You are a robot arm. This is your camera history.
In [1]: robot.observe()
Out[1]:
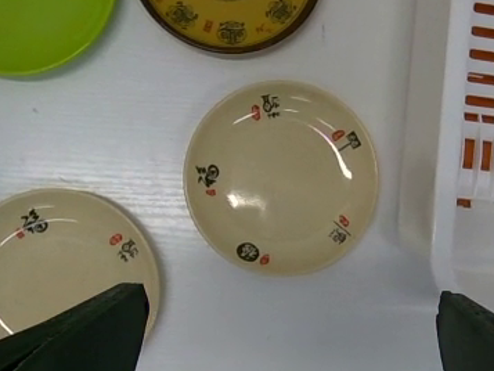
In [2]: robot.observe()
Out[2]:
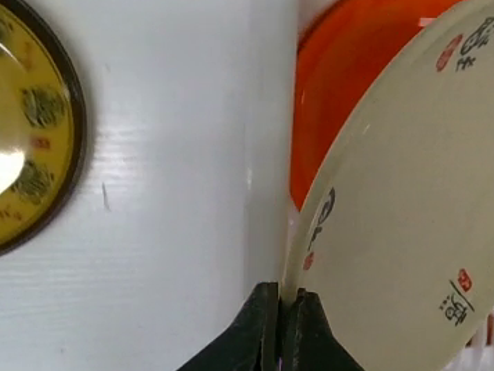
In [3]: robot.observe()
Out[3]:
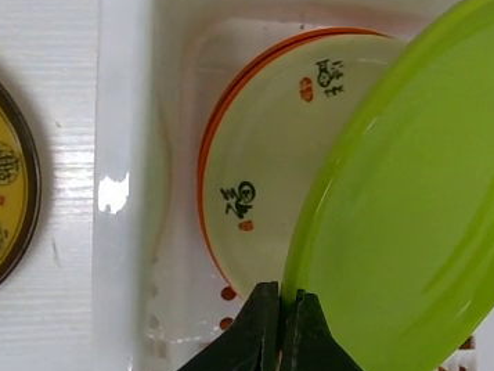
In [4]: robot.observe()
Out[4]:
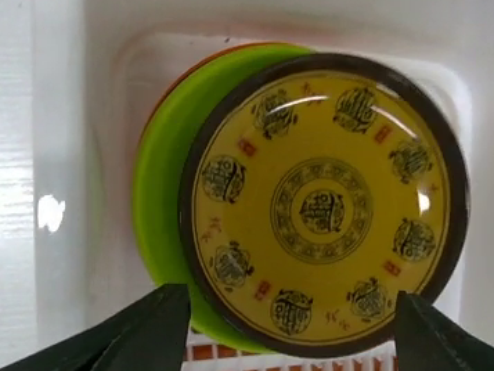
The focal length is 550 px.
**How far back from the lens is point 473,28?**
0.284 m

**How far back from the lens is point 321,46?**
0.316 m

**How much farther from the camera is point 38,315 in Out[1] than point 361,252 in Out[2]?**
0.245 m

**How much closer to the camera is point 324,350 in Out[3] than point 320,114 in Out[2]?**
0.171 m

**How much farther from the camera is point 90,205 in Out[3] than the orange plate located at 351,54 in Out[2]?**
0.049 m

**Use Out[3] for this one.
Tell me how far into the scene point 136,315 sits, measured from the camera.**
0.158 m

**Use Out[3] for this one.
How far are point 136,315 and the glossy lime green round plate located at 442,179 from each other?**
0.103 m

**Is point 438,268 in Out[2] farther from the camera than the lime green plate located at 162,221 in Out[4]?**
no

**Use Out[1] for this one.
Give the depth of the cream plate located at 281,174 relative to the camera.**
0.436 m

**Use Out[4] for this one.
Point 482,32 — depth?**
0.291 m

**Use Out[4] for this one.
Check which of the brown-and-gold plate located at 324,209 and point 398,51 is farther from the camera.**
point 398,51

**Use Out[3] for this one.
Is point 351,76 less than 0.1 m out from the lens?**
no

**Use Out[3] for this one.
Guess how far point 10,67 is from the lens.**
0.296 m

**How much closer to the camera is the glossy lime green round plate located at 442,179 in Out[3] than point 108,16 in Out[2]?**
0.134 m

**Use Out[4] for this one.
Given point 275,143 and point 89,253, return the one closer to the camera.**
point 89,253

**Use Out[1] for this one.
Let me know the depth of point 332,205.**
0.433 m

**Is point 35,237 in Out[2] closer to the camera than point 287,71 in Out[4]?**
no

